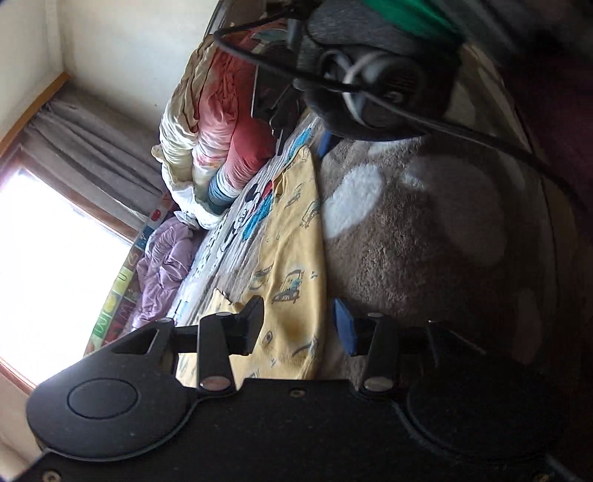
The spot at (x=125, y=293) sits 155.3 centimetres from the camera.
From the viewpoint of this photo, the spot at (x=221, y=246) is 67.4 centimetres away.
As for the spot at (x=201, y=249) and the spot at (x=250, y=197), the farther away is the spot at (x=201, y=249).
